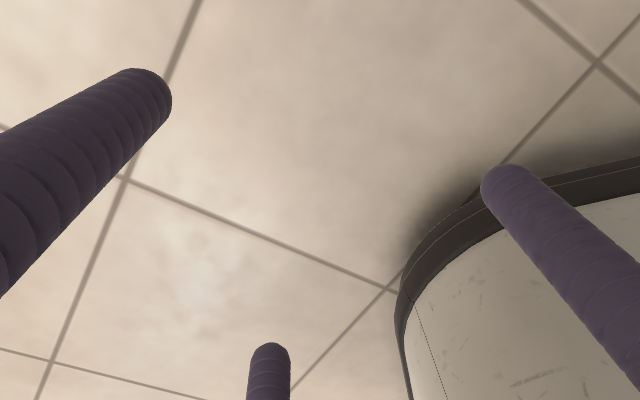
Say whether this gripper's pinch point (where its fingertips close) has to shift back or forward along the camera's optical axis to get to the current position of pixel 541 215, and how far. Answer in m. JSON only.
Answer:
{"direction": "back", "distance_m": 0.039}

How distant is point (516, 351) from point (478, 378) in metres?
0.031

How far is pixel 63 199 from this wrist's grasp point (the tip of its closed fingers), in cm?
8.9

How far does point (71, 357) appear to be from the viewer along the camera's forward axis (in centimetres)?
48.8

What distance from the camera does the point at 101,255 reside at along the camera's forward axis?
0.405 metres

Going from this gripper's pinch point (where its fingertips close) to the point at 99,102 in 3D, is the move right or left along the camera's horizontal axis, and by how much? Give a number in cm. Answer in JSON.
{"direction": "left", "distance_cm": 4.1}

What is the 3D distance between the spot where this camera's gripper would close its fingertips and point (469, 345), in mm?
188

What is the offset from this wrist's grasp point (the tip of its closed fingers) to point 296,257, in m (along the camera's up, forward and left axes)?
(-0.054, 0.283, 0.022)

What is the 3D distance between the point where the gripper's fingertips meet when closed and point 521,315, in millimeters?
183

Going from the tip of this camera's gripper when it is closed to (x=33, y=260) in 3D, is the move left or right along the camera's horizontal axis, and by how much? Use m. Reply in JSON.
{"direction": "left", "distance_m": 0.036}

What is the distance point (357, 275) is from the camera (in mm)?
445

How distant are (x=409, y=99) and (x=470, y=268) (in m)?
0.149

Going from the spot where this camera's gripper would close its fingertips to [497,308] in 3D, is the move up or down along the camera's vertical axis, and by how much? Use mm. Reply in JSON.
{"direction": "down", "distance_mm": 65}

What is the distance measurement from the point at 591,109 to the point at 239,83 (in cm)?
31.2

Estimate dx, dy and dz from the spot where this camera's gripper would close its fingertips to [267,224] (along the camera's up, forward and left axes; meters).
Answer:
(-0.017, 0.257, 0.050)

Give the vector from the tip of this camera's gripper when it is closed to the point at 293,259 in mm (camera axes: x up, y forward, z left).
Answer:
(-56, 285, 25)

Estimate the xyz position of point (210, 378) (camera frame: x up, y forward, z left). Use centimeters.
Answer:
(-24.2, 53.0, 14.8)

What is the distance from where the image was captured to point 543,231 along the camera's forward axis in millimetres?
98

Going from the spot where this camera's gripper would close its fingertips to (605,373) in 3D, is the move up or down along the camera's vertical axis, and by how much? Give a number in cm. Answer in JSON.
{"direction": "down", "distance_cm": 8.1}

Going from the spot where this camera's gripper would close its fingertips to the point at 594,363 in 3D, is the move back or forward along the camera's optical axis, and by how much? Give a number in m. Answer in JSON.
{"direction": "forward", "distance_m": 0.067}
